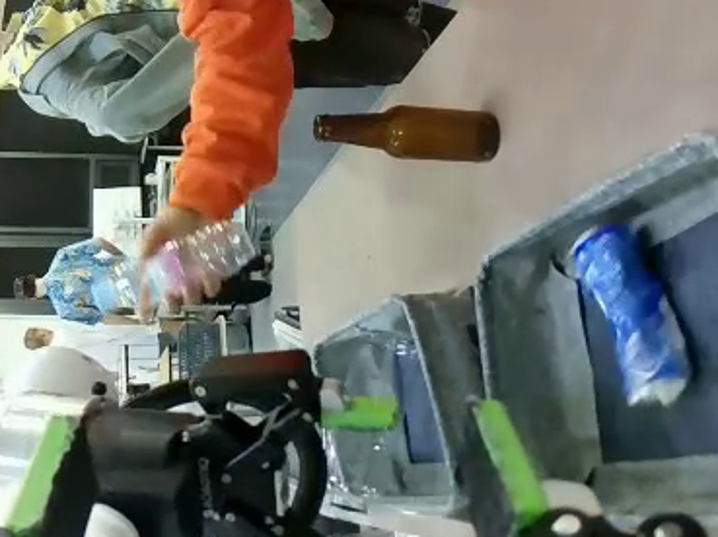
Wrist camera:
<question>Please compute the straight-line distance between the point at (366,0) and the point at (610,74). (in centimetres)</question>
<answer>105.5 centimetres</answer>
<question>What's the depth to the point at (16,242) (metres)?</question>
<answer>5.614 metres</answer>
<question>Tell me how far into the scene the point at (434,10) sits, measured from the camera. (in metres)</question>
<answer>1.637 metres</answer>
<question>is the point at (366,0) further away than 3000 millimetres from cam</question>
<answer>no</answer>
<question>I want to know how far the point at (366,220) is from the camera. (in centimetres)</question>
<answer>105.6 centimetres</answer>
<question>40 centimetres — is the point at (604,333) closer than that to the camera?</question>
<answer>no</answer>
